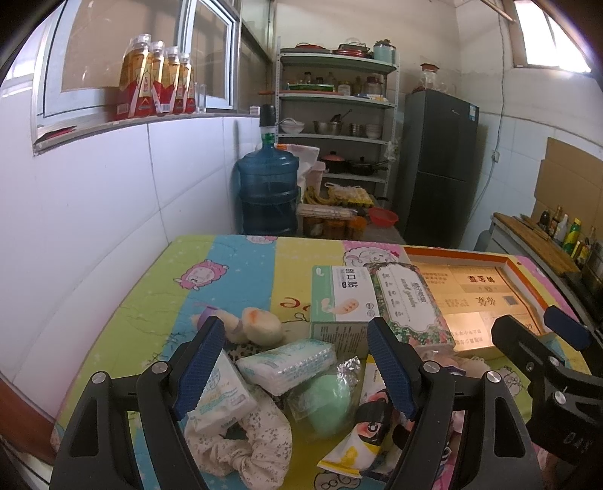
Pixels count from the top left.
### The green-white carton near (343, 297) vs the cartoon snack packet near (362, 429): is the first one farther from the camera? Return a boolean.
true

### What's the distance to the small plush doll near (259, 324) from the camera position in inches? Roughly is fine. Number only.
8

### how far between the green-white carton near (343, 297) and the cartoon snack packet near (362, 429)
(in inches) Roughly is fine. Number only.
5

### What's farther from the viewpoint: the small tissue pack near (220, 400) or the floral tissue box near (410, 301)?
floral tissue box

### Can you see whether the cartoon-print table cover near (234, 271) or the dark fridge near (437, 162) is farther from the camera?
dark fridge

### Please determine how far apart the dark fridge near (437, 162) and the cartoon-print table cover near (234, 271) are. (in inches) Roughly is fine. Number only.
75

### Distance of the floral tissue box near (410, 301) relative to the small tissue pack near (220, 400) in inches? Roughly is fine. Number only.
8

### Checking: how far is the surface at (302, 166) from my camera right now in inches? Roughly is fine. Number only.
51

